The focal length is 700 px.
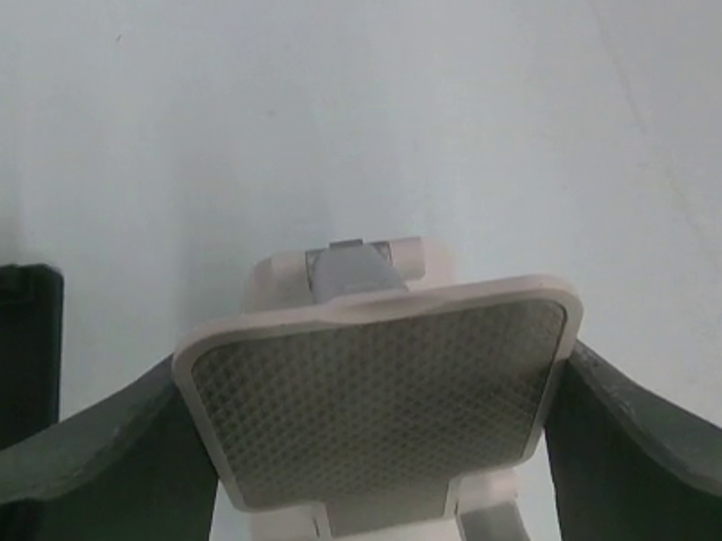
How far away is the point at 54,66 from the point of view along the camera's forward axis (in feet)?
1.210

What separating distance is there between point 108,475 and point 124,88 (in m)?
0.319

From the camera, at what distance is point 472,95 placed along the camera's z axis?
34.8cm

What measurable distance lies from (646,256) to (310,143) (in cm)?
17.1

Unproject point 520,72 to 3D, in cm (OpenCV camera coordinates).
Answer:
(8.2, -10.1, 34.9)

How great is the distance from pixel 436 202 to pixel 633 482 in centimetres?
25.6

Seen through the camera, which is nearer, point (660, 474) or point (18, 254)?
point (660, 474)

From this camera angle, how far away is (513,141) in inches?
13.37

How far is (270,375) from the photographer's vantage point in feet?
0.379

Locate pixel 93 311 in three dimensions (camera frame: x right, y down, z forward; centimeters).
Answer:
(-12.4, 1.9, 33.3)

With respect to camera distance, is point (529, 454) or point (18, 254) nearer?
point (529, 454)

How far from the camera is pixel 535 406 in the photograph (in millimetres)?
133

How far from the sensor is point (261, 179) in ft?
1.128

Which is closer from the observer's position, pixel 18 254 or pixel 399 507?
pixel 399 507

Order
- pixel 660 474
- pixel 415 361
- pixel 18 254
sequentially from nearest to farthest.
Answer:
pixel 660 474 < pixel 415 361 < pixel 18 254

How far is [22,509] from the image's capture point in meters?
0.063

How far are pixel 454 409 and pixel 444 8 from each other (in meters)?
0.286

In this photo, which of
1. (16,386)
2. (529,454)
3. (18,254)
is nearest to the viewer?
(529,454)

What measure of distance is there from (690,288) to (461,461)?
217mm

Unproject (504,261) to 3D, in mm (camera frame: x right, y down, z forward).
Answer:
(68, -4, 325)

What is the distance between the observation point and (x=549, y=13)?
35.7 centimetres

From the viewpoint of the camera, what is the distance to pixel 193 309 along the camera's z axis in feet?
1.075

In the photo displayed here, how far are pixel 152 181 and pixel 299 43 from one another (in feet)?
0.338
